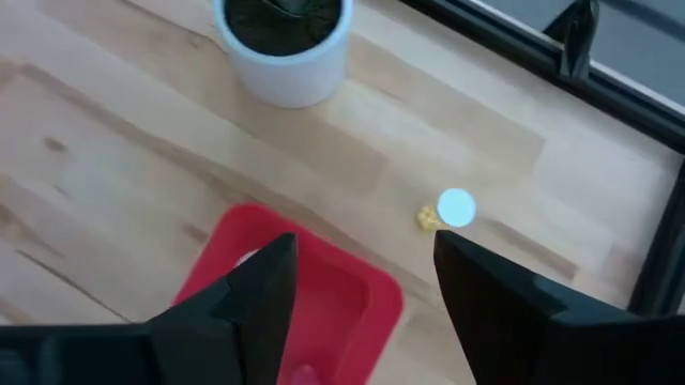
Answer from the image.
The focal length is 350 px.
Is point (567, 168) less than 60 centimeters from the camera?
yes
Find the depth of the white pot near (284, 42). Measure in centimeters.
Roughly 24.5 centimeters from the viewpoint.
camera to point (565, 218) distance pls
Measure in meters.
Looks like 0.287 meters.
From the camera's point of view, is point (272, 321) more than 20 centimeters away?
no
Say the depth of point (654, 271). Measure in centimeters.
Looks like 27.3 centimeters.
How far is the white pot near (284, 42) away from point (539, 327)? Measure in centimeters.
23.6 centimeters or so.
